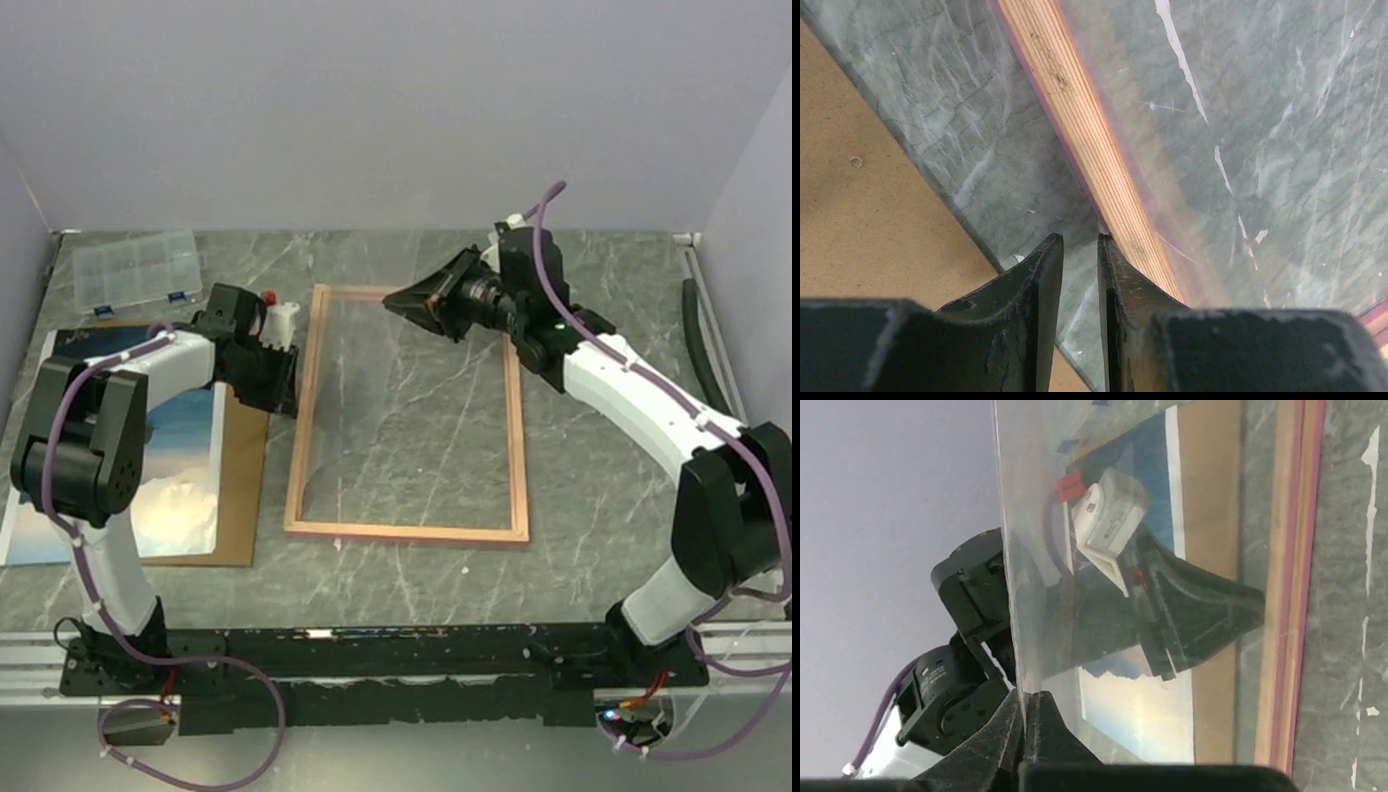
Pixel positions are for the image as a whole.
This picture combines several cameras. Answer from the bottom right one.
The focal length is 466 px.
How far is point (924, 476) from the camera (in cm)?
67.5
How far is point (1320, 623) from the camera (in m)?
0.33
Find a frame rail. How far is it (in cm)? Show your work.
Pixel: (1289, 599)
Edges: (1268, 577), (1309, 580)
Size in the image = √((1309 - 1268)² + (580 - 577)²) = 41 px
Real size ≈ 3.0 cm
Distance from the camera = focal length · real size / size in the image = 466 · 3.0 / 41 = 34.1 cm
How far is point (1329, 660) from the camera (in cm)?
32.8
